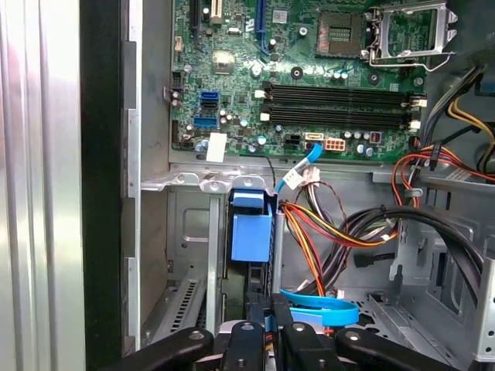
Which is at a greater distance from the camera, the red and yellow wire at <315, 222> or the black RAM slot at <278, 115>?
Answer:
the black RAM slot
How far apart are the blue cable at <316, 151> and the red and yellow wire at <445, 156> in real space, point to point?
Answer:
118 millimeters
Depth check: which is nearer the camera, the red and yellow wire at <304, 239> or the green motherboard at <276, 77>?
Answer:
the red and yellow wire
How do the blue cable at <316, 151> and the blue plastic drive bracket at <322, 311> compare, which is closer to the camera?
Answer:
the blue plastic drive bracket
